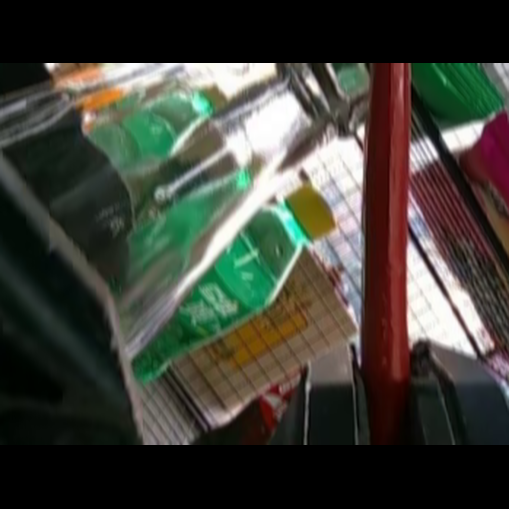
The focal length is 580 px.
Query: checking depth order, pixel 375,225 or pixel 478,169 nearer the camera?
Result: pixel 375,225
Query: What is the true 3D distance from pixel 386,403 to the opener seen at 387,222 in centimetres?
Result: 2.6 cm
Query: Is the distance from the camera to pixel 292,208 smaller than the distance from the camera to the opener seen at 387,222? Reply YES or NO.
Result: NO
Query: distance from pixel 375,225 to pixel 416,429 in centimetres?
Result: 3.0 cm
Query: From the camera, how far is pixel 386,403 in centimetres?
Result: 7.6 cm
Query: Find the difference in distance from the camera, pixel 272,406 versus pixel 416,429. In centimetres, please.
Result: 25.3 cm
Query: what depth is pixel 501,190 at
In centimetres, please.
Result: 18.0 cm
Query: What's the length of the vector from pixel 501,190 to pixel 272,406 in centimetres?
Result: 19.3 cm
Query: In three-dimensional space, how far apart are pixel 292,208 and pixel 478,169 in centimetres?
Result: 13.6 cm
